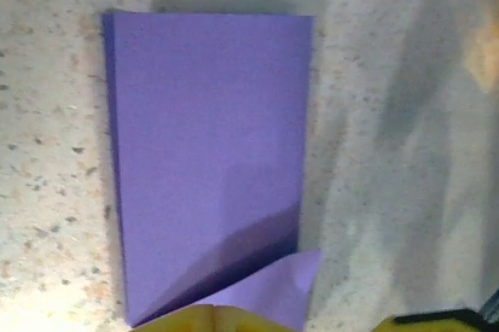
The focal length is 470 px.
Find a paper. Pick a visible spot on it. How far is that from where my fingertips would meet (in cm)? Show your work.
Where the fingertips would meet: at (212, 331), depth ≈ 9.3 cm
Paper: at (208, 89), depth ≈ 15.7 cm
Forward = object depth - fingertip depth = 15.7 - 9.3 = 6.4 cm
Right of the fingertips ≈ -0.1 cm
Down from the fingertips ≈ -5.7 cm
Straight-line distance = sqrt(forward^2 + right^2 + down^2) = sqrt(6.4^2 + (-0.1)^2 + (-5.7)^2) = 8.6 cm
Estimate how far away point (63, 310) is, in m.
0.135
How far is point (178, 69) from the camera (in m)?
0.147
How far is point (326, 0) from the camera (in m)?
0.210
